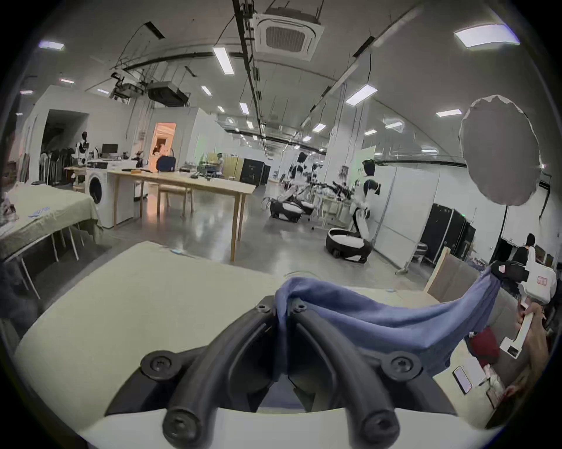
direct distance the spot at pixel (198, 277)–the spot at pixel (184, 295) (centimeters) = 13
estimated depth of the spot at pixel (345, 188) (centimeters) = 203
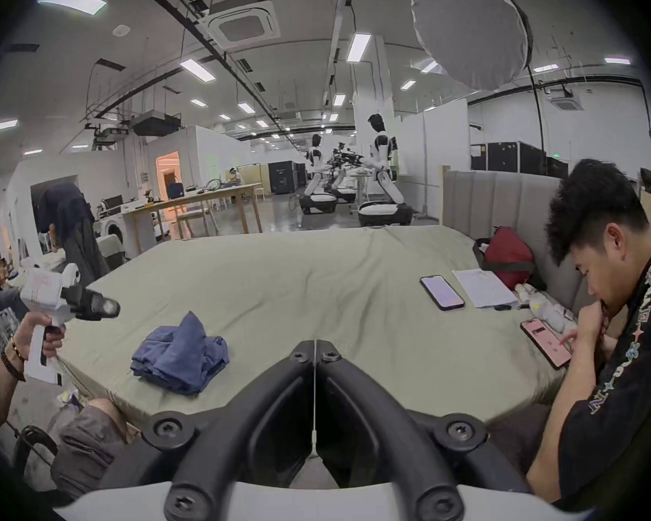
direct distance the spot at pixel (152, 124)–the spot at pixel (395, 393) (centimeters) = 793
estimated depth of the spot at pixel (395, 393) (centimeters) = 30
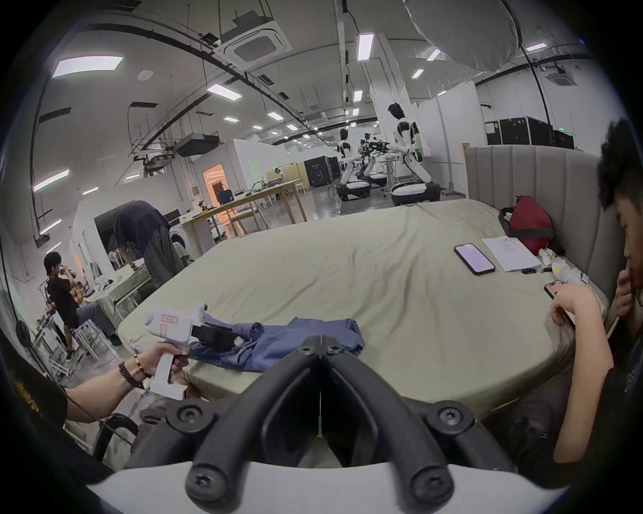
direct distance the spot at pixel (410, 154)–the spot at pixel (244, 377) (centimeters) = 282
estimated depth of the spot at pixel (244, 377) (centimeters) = 32
